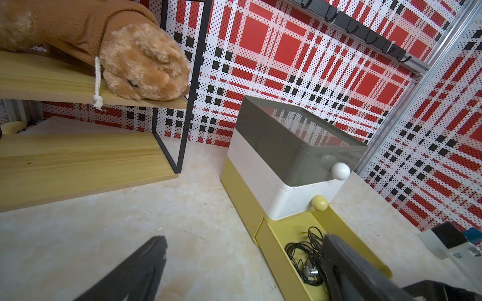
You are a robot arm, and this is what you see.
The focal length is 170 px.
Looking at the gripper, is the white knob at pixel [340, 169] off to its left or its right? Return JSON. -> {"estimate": "right"}
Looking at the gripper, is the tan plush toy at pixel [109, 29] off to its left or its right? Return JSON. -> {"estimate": "left"}
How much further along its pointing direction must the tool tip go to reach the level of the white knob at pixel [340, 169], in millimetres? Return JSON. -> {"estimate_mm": 171}
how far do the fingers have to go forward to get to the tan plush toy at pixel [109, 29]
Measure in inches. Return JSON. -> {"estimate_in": 8.0}
